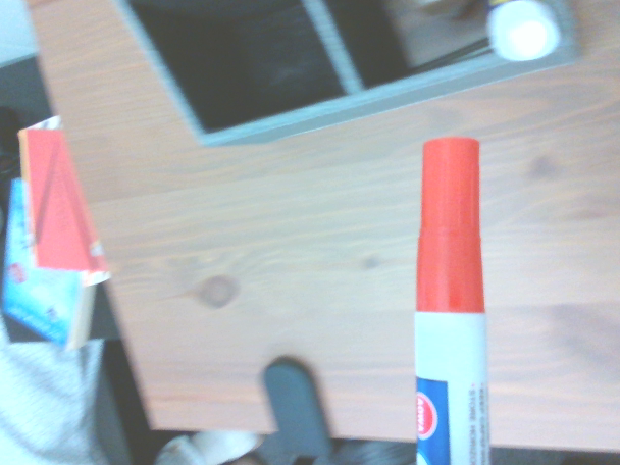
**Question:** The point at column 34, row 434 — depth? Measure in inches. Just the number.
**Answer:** 42.5

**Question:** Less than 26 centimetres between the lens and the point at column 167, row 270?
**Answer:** no

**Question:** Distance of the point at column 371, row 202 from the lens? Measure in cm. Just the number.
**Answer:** 35.9

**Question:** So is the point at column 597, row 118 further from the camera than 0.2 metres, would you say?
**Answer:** yes

